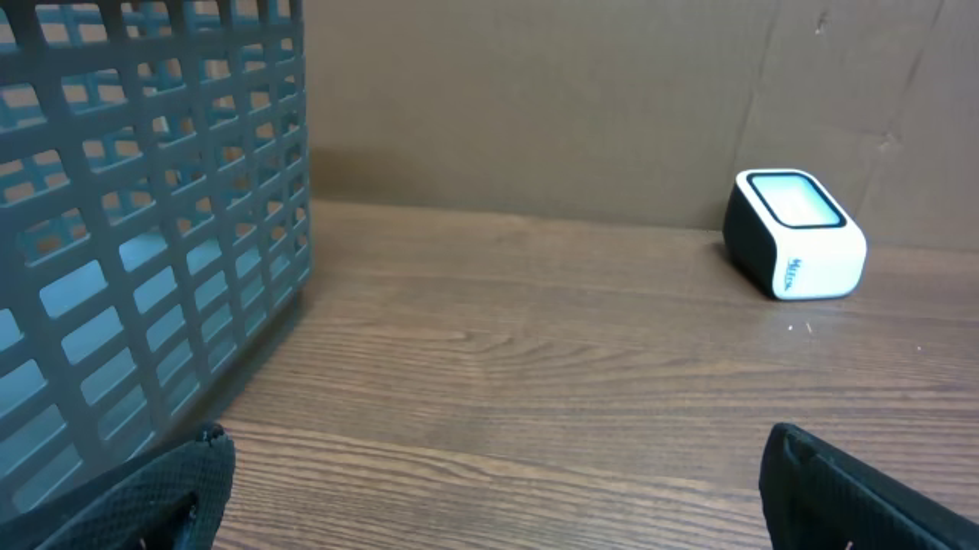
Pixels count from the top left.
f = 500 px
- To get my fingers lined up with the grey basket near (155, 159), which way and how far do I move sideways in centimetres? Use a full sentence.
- The left-right offset of the grey basket with respect to the end effector is 15.1 cm to the left.
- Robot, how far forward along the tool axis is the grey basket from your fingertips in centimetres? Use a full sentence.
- Ignoring sideways offset, the grey basket is ahead of the fingertips along the tool axis by 15.0 cm.
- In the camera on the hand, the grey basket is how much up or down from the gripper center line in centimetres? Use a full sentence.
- For the arm to point straight at the grey basket, its up/down shift in the gripper's own frame is 2.2 cm up.
